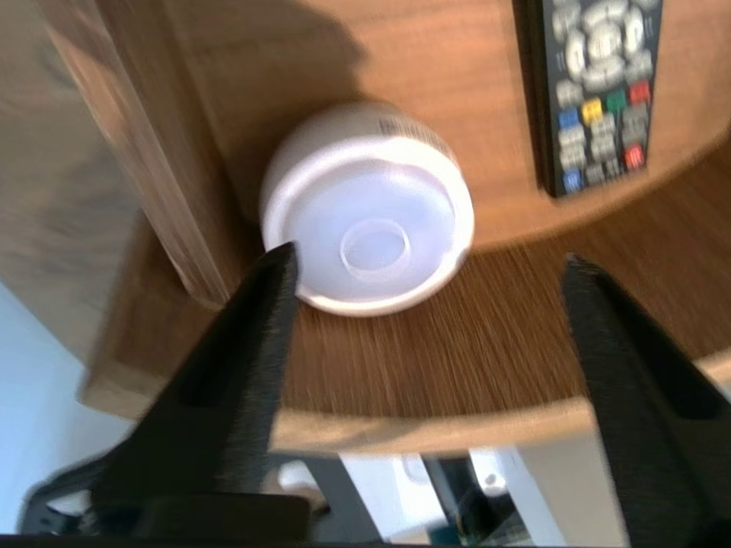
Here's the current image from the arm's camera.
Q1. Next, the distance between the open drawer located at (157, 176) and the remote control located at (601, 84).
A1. ~173 millimeters

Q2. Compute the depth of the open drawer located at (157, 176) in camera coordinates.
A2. ~148 millimeters

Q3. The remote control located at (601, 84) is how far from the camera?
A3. ~198 millimeters

